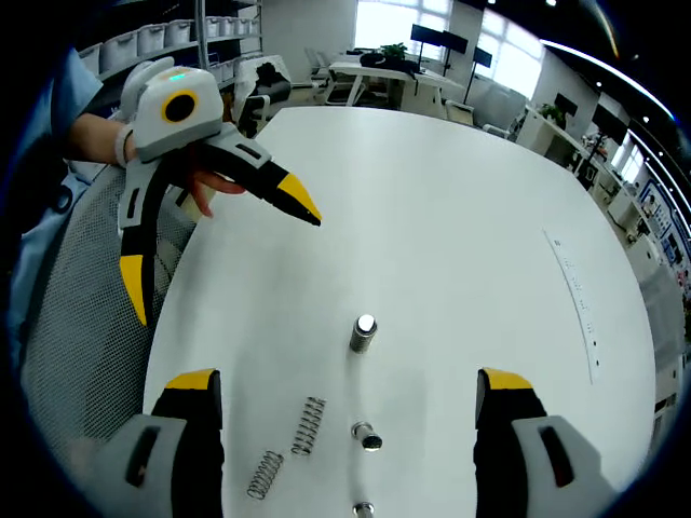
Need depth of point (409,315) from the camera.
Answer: About 21.5 centimeters
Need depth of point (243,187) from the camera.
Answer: About 18.1 centimeters
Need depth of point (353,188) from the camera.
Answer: About 31.8 centimeters
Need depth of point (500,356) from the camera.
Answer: About 19.0 centimeters
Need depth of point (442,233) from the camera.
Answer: About 27.9 centimeters
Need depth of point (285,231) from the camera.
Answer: About 26.6 centimeters
